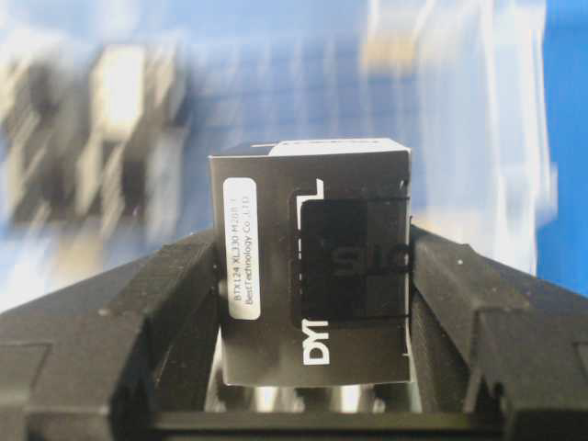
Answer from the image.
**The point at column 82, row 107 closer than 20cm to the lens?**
no

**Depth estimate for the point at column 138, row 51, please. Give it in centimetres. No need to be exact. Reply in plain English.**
Seen from the camera, the point at column 138, row 51 lies at a depth of 38cm.

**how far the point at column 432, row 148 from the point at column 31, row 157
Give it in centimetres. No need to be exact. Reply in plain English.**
A straight line from the point at column 432, row 148 to the point at column 31, row 157 would be 26cm long.

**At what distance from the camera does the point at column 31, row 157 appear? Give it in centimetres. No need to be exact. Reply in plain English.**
The distance from the camera to the point at column 31, row 157 is 38cm.

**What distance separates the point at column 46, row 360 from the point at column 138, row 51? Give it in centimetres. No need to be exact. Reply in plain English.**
The direct distance between the point at column 46, row 360 and the point at column 138, row 51 works out to 33cm.

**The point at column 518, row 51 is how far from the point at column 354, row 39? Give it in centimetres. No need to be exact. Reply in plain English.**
The direct distance between the point at column 354, row 39 and the point at column 518, row 51 works out to 11cm.

